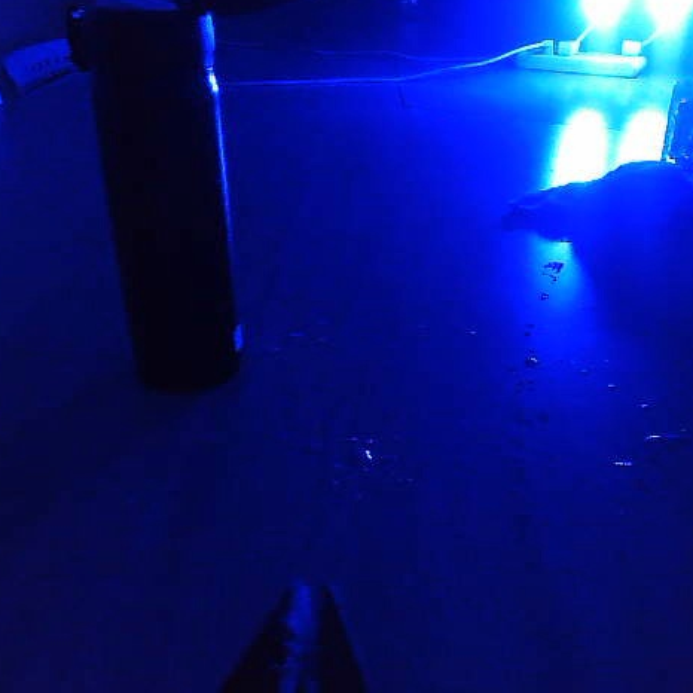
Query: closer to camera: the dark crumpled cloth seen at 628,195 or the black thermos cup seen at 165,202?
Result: black thermos cup
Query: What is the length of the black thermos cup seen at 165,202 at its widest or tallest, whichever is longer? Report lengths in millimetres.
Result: 205
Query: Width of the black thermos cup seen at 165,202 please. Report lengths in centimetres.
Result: 6.1
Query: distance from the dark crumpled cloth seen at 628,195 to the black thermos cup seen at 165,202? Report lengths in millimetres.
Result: 521
